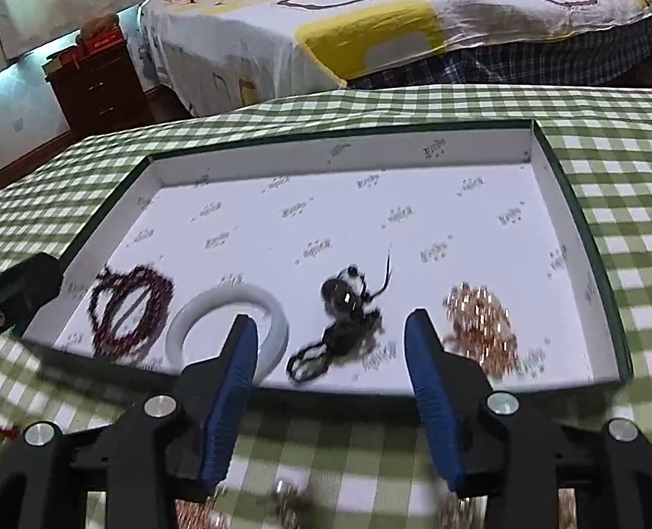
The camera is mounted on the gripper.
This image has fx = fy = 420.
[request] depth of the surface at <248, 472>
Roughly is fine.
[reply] Roughly 17 cm.
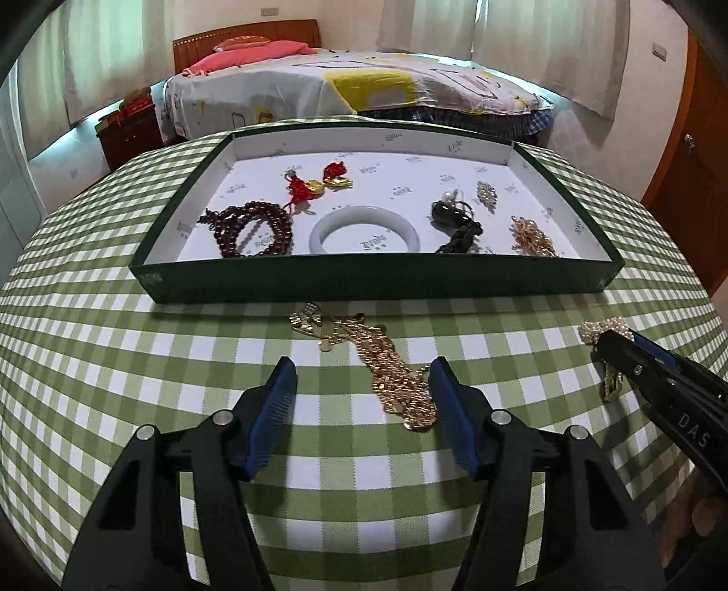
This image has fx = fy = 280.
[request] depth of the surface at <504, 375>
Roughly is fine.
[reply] Roughly 13 cm.
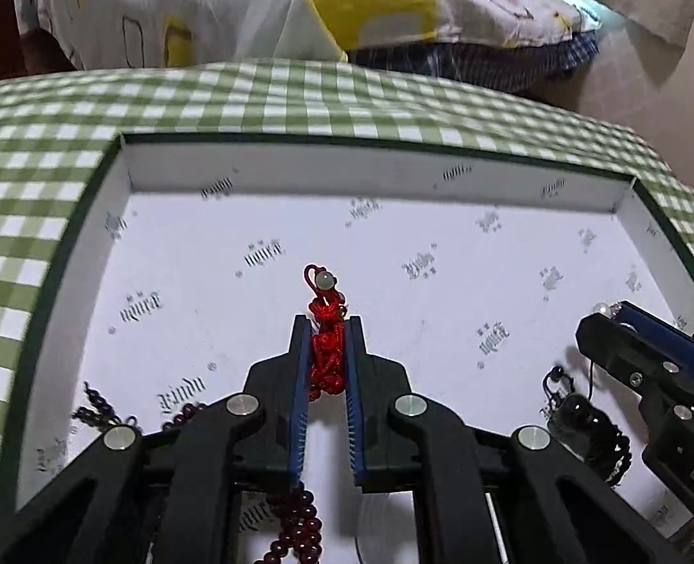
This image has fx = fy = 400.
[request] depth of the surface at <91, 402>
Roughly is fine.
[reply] Roughly 12 cm.
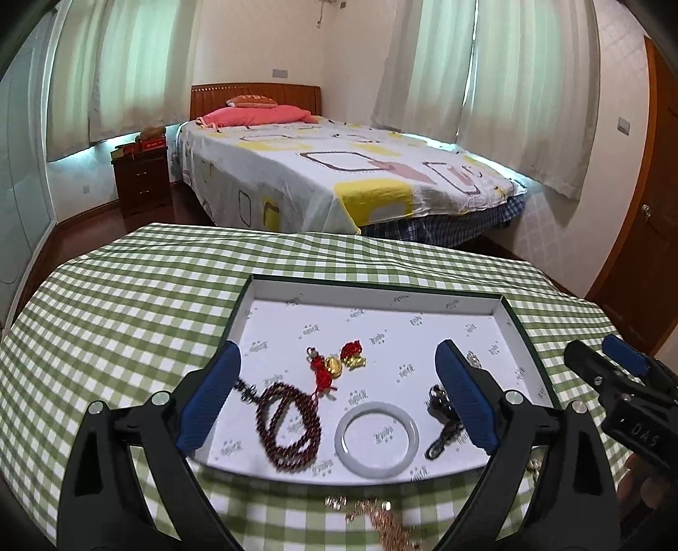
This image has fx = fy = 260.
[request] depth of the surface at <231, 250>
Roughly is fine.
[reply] Roughly 38 cm.
